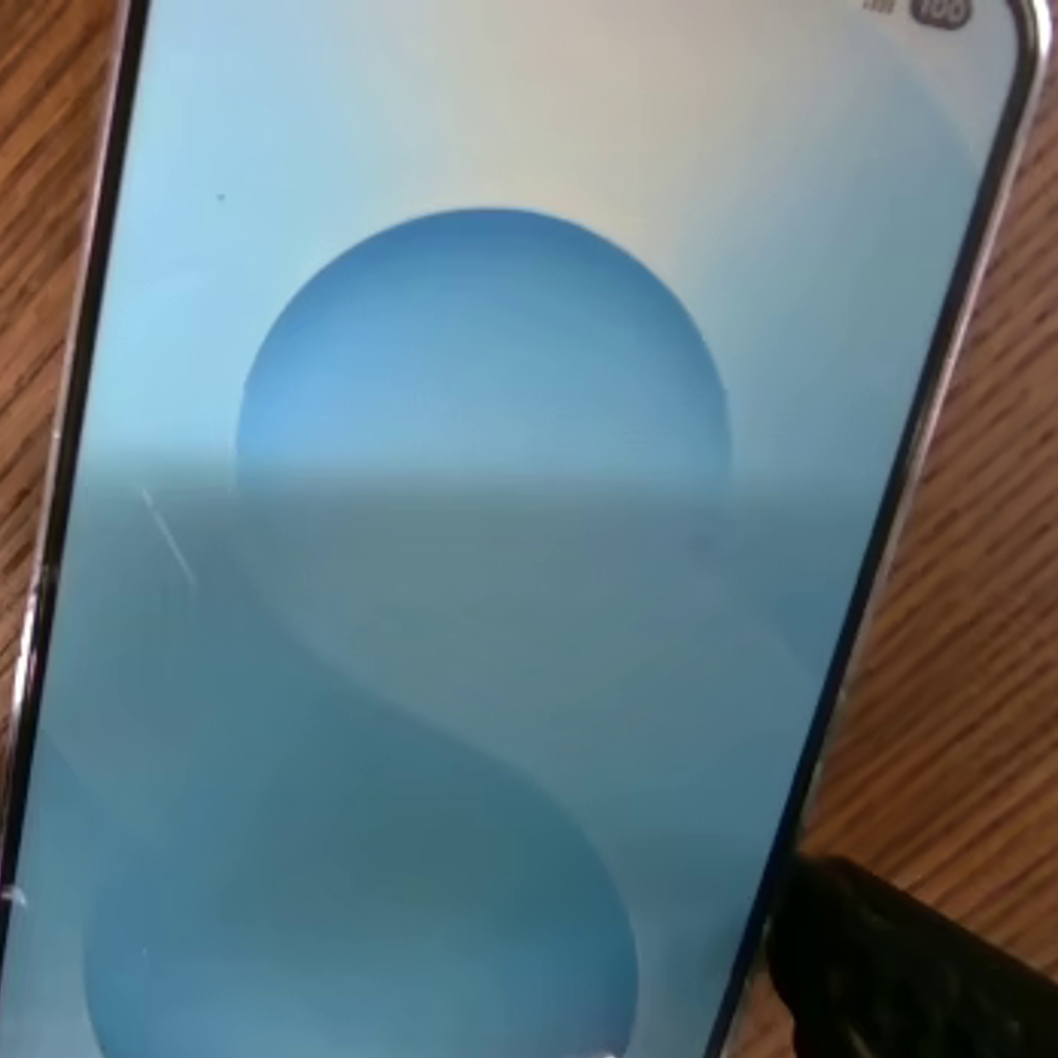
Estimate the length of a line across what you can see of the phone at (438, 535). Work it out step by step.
Physical size ~ 7.0 cm
Edges: (52, 473), (866, 604)
Size in the image = sqrt((866 - 52)**2 + (604 - 473)**2) = 824 px
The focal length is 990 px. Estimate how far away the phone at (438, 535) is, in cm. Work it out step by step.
Depth = focal length * physical size / size in the image = 990 * 7.0 / 824 = 8.4 cm
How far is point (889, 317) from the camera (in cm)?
7.8
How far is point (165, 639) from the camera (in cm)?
8.5
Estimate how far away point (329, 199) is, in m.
0.078
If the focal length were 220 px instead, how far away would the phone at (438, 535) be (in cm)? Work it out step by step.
Depth = focal length * physical size / size in the image = 220 * 7.0 / 824 = 1.9 cm
